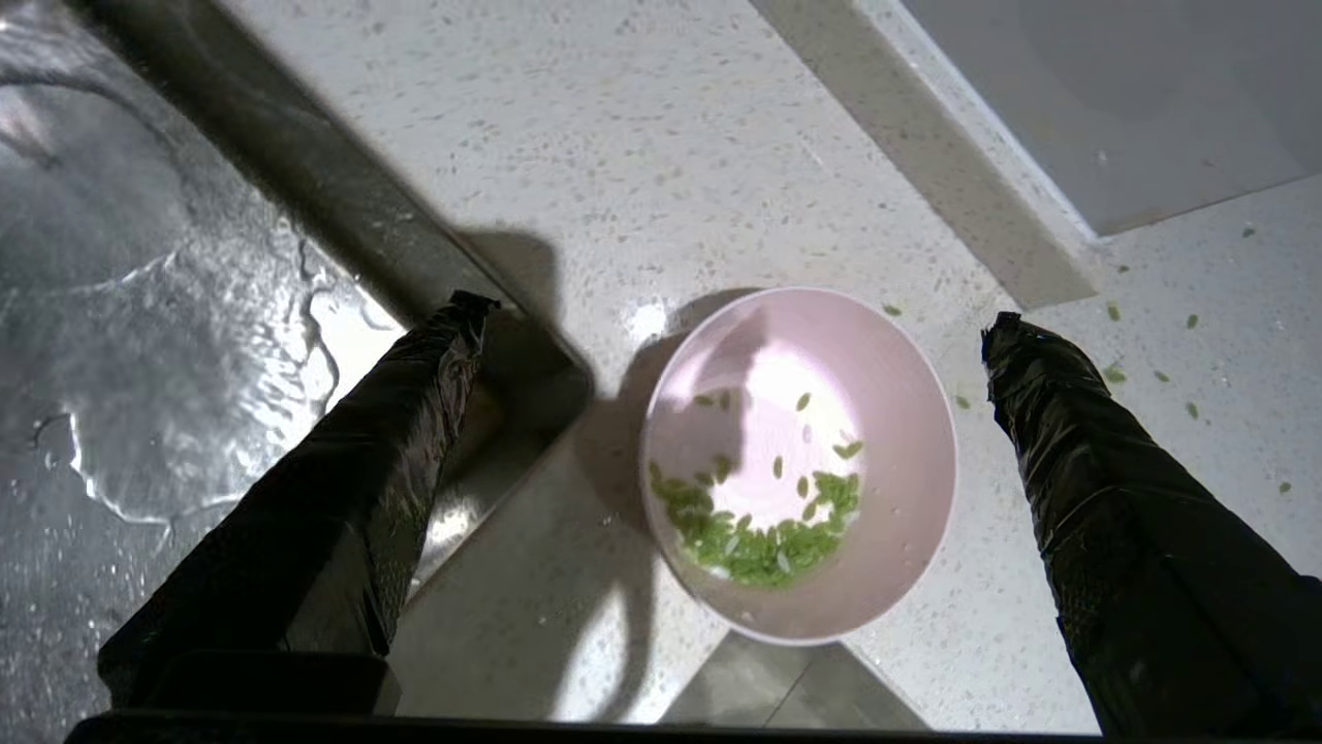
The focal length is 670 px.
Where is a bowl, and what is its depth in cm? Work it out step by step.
Pixel: (797, 464)
Opposite edges: (701, 602), (895, 324)
Apparent size = sqrt((895 - 701)^2 + (602 - 324)^2) = 339 px
Actual size: about 12.3 cm
Distance from the camera = focal length * actual size / apparent size = 670 * 12.3 / 339 = 24.3 cm
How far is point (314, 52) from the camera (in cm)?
21.8
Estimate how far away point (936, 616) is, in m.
0.286
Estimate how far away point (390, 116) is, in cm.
22.5
